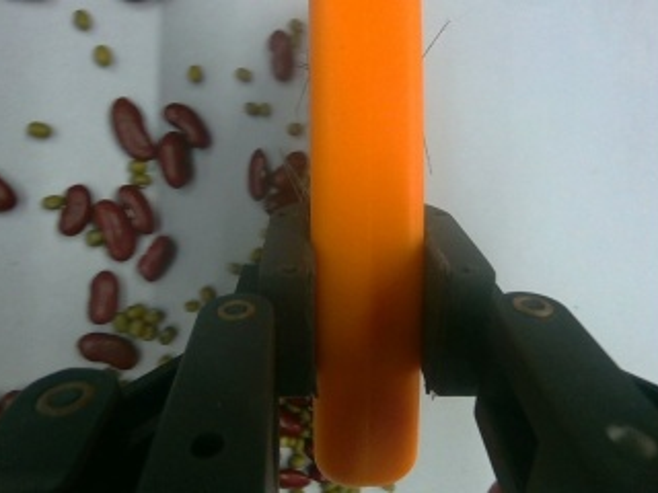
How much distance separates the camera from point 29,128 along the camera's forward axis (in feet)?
0.37

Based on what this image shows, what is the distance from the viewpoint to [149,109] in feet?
0.42

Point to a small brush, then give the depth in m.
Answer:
(367,155), 0.072 m

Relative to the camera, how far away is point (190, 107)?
0.13 m

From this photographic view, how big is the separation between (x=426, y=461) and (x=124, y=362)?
0.12m

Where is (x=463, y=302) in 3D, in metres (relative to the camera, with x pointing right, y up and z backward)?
(0.020, -0.008, -0.065)

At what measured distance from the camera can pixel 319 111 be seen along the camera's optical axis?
73 mm

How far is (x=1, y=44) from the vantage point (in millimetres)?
111

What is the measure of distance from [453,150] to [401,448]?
135mm

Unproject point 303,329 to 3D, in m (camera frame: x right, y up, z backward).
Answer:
(-0.004, -0.012, -0.066)

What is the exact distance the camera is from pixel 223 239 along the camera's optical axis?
139mm

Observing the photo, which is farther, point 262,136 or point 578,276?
point 578,276

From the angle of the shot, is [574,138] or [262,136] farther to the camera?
[574,138]

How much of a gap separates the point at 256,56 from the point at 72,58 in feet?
0.17

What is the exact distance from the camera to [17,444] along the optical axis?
4.4 cm

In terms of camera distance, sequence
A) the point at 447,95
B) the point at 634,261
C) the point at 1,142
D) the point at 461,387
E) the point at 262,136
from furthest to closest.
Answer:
the point at 634,261
the point at 447,95
the point at 262,136
the point at 1,142
the point at 461,387

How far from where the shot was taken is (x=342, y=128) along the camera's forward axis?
2.82 inches

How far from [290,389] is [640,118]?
0.896ft
